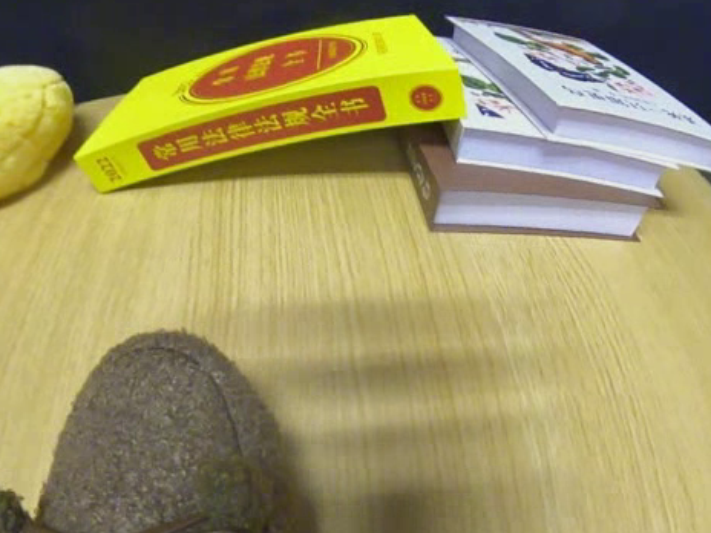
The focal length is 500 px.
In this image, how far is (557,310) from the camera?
0.894 ft

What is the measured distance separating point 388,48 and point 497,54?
91 mm

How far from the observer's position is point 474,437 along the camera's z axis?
8.29 inches

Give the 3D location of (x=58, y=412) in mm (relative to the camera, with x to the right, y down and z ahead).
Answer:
(-146, 77, 207)

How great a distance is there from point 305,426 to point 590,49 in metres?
0.475

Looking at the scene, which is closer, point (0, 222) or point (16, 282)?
point (16, 282)

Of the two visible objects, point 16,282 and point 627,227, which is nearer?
point 16,282

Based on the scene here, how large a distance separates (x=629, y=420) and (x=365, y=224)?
0.652 feet

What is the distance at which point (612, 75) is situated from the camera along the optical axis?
1.139 ft

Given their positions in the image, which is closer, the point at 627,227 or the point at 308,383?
the point at 308,383

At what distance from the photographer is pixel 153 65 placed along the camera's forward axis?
52.3cm

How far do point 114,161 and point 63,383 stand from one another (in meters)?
0.185

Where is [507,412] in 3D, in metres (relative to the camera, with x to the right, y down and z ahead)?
(0.074, 0.075, 0.221)

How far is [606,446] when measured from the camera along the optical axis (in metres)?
0.208

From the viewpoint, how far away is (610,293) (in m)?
0.287

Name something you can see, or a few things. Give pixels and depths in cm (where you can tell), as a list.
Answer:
- wooden table [509,420]: 21.8 cm
- brown fuzzy shoe [149,497]
- yellow book [276,97]: 29.3 cm

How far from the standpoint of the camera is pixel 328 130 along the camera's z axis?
31.0 centimetres

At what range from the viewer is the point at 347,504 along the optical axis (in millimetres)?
182
